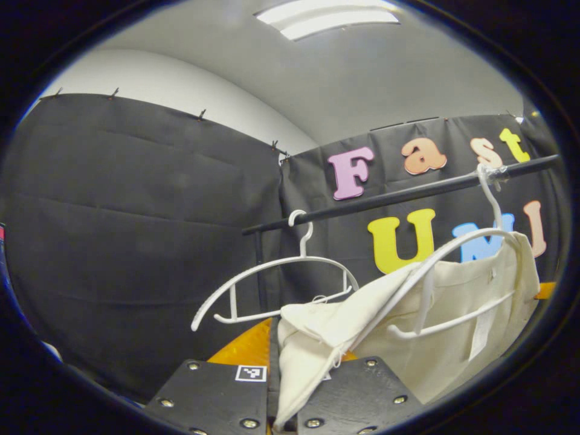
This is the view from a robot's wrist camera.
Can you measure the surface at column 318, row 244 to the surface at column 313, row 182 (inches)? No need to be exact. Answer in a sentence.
A string stretched from the surface at column 318, row 244 to the surface at column 313, row 182 would measure 17 inches.
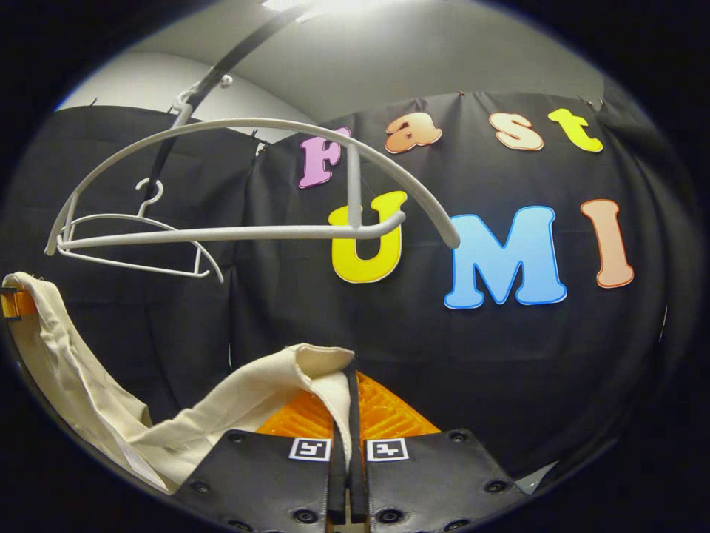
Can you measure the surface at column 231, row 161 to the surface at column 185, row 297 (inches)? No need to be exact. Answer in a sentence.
A string stretched from the surface at column 231, row 161 to the surface at column 185, row 297 would measure 32 inches.
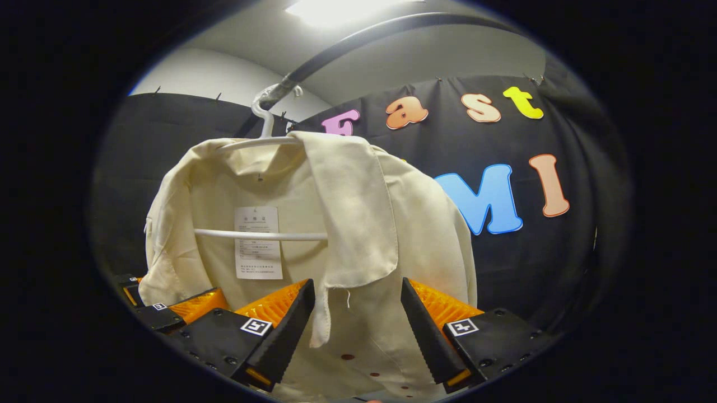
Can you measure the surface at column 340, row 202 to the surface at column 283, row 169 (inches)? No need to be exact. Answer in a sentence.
A string stretched from the surface at column 340, row 202 to the surface at column 283, row 169 would measure 3 inches.
